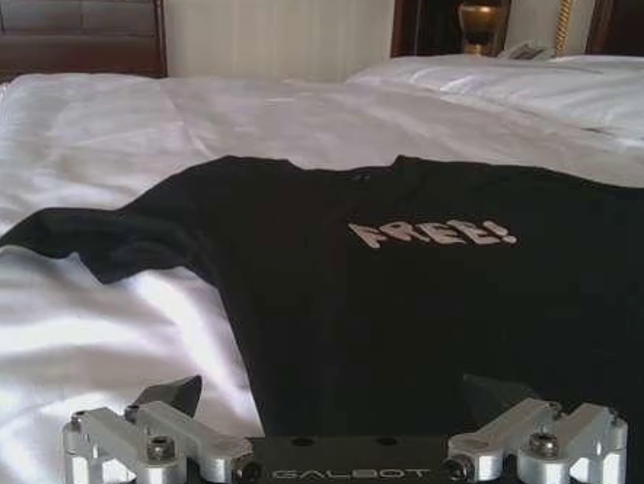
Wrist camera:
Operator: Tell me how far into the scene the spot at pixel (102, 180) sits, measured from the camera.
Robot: Somewhere near 65.1 centimetres.
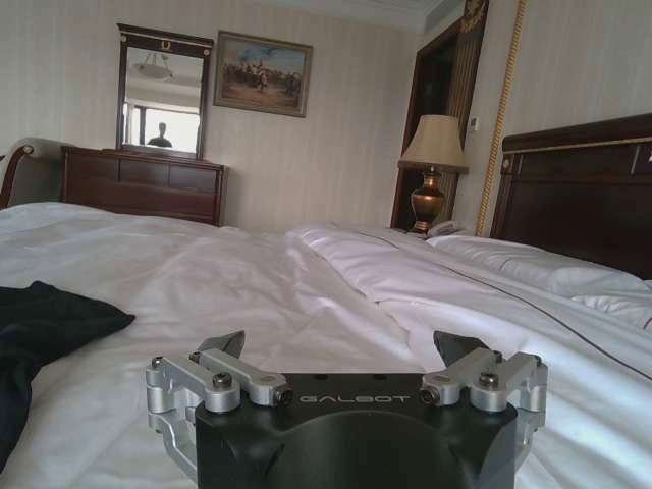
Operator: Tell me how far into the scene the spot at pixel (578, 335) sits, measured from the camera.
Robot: Somewhere near 48.7 centimetres.
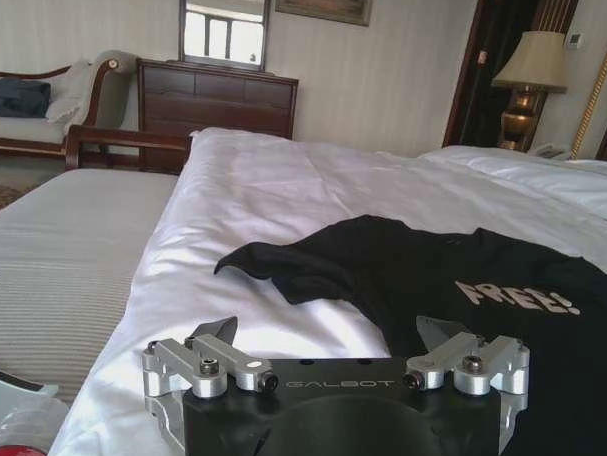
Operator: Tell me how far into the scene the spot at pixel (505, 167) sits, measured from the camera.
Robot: Somewhere near 145.7 centimetres.
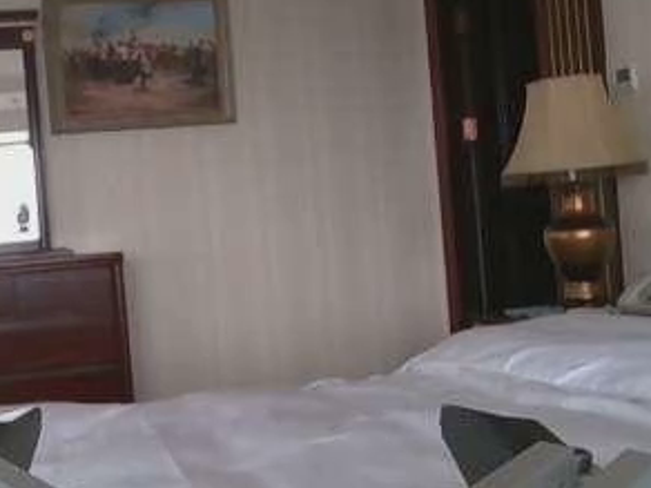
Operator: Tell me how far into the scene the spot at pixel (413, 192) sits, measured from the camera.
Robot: Somewhere near 416.1 centimetres.
